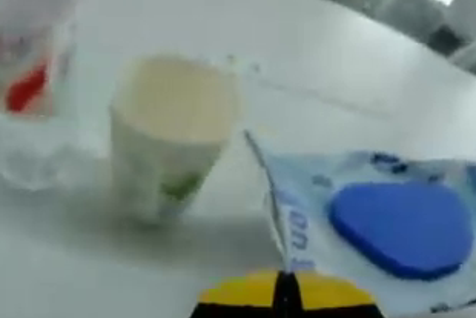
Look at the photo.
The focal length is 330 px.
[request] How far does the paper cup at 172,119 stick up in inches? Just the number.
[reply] 3.0
